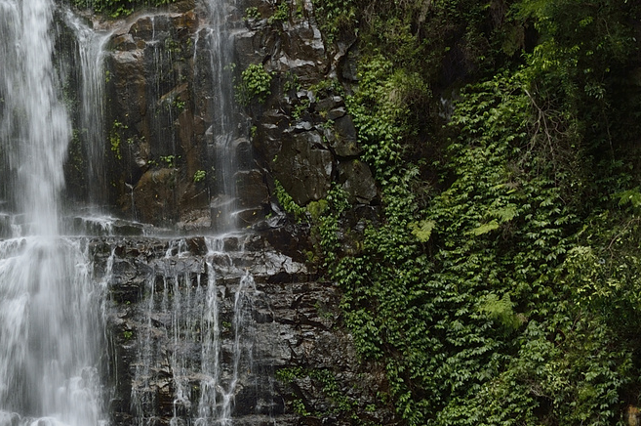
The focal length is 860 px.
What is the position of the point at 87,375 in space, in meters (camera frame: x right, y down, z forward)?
(-3.77, 2.65, 13.47)

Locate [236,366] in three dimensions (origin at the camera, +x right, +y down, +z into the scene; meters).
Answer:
(-1.33, 2.41, 13.41)

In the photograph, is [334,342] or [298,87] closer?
[334,342]

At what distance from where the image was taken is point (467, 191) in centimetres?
1522

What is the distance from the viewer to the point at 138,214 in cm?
1661

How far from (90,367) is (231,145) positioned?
210 inches

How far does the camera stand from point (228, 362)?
44.1 feet

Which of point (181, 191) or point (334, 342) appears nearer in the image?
point (334, 342)

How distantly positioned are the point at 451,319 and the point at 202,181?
537 centimetres

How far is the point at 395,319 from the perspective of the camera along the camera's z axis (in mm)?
14245

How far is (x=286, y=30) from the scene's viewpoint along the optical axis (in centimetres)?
1723

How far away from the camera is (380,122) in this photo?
1606 centimetres

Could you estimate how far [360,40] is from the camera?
17.2m

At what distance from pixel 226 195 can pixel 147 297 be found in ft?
10.5

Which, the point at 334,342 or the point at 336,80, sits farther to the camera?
the point at 336,80

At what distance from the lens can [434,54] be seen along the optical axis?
1673 cm

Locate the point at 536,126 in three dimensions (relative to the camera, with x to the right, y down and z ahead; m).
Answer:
(3.43, -1.42, 15.18)

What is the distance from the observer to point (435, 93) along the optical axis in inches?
652

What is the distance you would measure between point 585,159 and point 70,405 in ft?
29.7

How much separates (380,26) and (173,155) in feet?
15.5

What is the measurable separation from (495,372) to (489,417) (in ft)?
2.53
